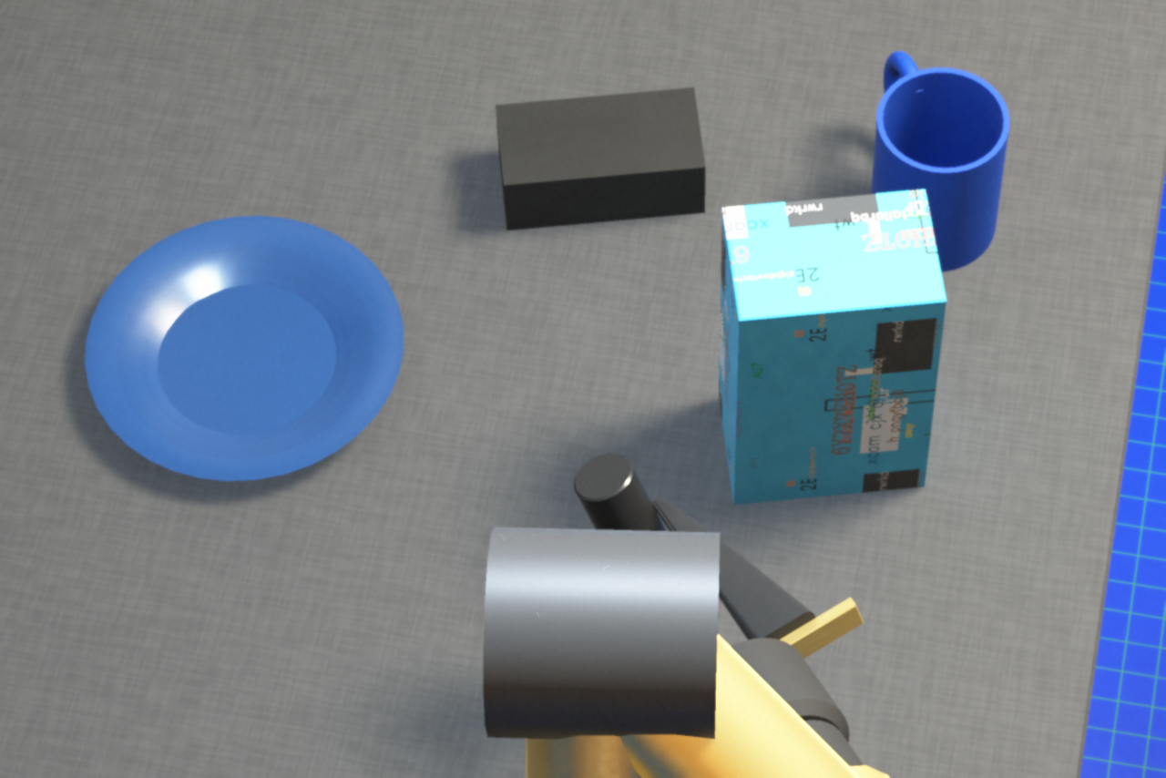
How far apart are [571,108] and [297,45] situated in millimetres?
178

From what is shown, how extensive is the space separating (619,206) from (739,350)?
0.750 ft

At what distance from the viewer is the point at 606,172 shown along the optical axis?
1807mm

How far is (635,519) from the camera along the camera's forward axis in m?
1.575

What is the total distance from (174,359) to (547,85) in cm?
26.6

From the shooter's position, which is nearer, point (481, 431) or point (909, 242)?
point (909, 242)

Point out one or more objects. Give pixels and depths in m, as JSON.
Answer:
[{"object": "block", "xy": [601, 158], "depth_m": 1.812}, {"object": "plate", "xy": [244, 348], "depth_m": 1.795}]

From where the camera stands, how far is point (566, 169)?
1808 millimetres

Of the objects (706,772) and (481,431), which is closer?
(706,772)

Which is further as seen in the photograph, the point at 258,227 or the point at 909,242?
the point at 258,227

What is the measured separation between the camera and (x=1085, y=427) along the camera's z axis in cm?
176.2

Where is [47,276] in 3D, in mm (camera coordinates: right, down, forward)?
(-286, -60, 1828)

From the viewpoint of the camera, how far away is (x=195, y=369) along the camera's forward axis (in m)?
1.789

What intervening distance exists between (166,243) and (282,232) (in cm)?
6.2

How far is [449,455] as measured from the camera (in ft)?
5.778

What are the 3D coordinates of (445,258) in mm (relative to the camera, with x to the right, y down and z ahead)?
(-73, -70, 1829)

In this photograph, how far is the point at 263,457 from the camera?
68.79 inches

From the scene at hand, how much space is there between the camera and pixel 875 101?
1.880m
